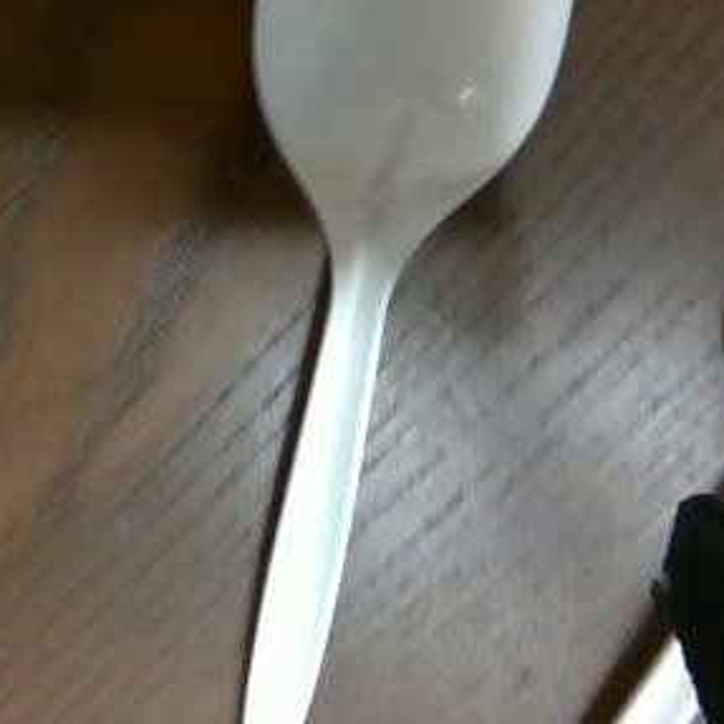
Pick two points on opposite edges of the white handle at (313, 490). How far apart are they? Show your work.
Actual size ~ 1.0 cm
Opposite edges: (285, 484), (352, 499)
Apparent size = sqrt((352 - 285)**2 + (499 - 484)**2) = 69 px
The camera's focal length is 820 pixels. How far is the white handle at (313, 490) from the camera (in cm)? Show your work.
Distance = focal length * actual size / apparent size = 820 * 1.0 / 69 = 11.9 cm
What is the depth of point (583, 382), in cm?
11.9
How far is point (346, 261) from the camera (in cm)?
11.2
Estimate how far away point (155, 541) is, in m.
0.13
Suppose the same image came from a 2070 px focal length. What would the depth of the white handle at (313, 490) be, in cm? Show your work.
Distance = focal length * actual size / apparent size = 2070 * 1.0 / 69 = 30.0 cm
